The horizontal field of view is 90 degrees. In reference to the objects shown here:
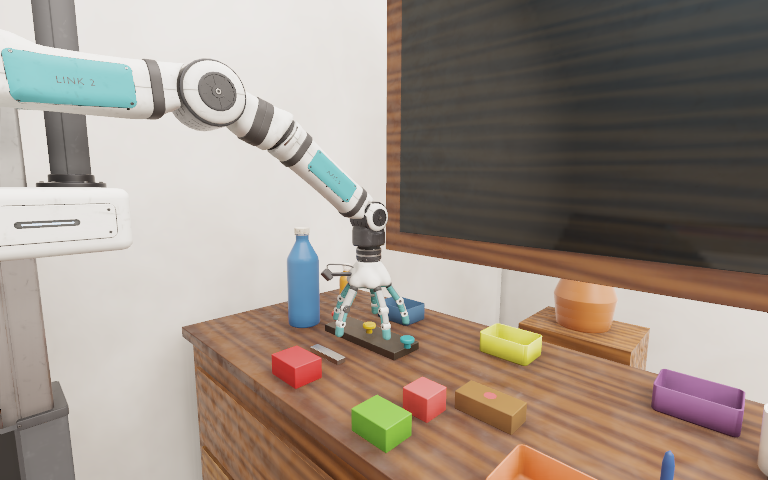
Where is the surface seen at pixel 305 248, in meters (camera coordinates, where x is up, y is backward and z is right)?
(-0.023, -1.066, -0.217)

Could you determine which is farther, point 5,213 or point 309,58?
point 309,58

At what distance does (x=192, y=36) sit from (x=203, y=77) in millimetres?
723

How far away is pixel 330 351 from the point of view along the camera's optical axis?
2.967ft

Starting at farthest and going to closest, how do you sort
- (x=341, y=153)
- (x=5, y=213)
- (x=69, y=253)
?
1. (x=341, y=153)
2. (x=69, y=253)
3. (x=5, y=213)

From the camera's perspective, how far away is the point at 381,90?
1.696 m

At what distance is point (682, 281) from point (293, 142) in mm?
826

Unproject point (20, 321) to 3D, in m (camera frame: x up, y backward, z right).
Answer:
(-0.124, -0.589, -0.555)

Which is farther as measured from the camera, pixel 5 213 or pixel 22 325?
pixel 22 325

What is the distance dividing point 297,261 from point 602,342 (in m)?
1.283

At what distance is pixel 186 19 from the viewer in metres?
1.116

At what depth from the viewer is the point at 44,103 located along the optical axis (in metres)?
0.476

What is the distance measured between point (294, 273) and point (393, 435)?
1.886 ft

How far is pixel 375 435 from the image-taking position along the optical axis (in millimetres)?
593

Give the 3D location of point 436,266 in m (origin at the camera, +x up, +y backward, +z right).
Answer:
(-0.146, -2.129, 0.290)

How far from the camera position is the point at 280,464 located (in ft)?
2.538

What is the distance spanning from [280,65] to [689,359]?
2.390m

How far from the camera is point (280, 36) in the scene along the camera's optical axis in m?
1.330

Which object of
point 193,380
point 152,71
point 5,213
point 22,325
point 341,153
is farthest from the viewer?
point 341,153

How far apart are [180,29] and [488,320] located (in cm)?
230.7

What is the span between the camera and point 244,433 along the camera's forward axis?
34.70 inches

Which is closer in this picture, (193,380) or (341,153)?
(193,380)

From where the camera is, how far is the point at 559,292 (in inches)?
67.77
